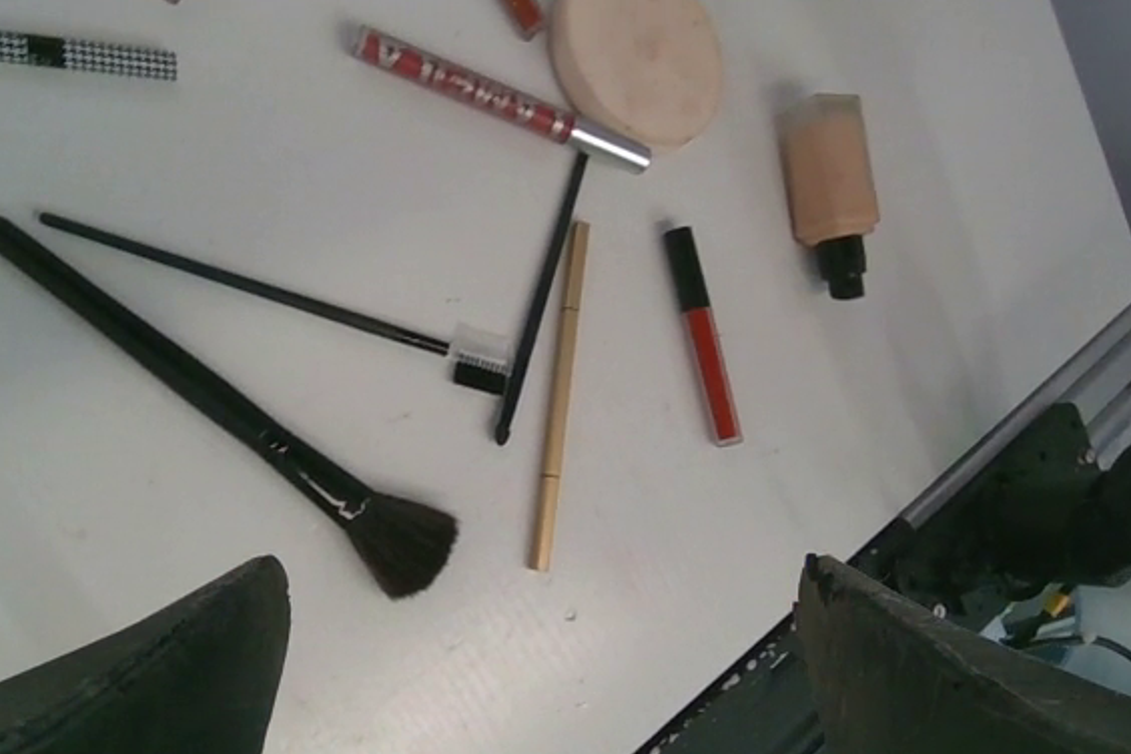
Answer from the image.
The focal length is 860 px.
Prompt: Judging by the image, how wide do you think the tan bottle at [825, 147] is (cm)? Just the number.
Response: 4.0

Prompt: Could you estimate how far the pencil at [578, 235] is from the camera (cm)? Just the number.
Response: 37.6

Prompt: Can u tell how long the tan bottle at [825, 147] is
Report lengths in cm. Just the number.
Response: 10.1

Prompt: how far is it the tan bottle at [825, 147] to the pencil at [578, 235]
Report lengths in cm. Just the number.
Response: 14.2

